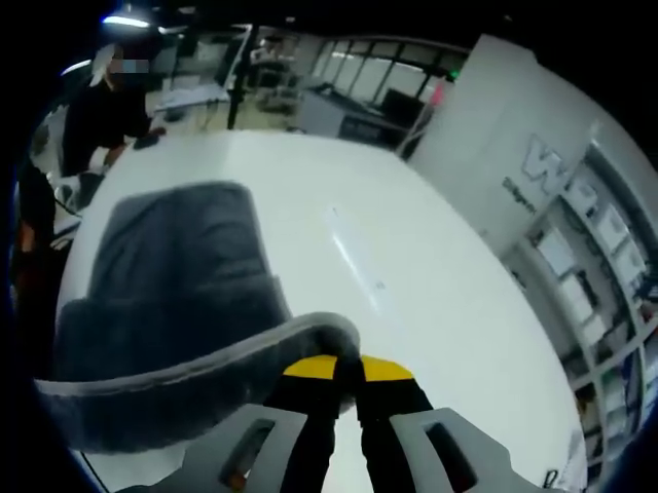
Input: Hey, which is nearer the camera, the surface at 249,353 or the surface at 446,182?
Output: The surface at 249,353
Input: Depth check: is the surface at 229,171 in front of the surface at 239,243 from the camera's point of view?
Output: No
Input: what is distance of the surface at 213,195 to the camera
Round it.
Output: Around 36 centimeters
